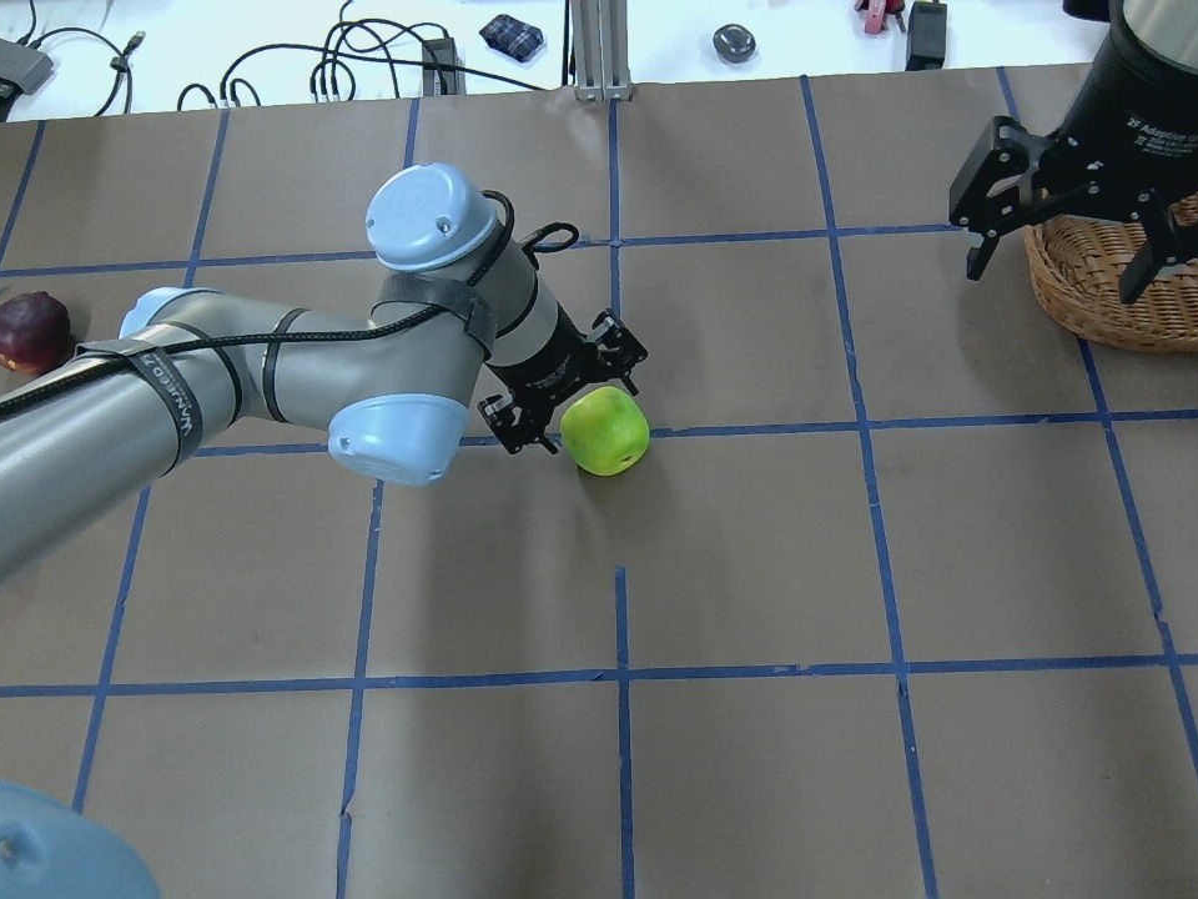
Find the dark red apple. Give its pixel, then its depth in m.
(29, 332), 0.899 m
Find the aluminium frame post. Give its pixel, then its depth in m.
(599, 29), 0.974 m
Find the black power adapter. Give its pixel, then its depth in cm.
(927, 21), 117.4 cm
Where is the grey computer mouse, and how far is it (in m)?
(734, 43), 1.189 m
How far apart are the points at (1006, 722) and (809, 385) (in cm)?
36.1
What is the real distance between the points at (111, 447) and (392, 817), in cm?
45.3
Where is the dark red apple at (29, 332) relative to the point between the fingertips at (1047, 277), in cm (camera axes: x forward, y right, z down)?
35.3, -86.8, -1.3
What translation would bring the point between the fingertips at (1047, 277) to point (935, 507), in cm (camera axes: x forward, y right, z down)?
29.0, 4.1, 16.3
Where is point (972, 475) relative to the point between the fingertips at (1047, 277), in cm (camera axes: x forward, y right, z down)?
29.9, 8.1, 13.2
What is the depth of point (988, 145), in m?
0.47
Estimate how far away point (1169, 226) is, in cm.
47.1
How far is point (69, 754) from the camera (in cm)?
78.2
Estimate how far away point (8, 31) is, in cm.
129.3
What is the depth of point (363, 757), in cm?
76.8
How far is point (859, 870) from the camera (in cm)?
71.1
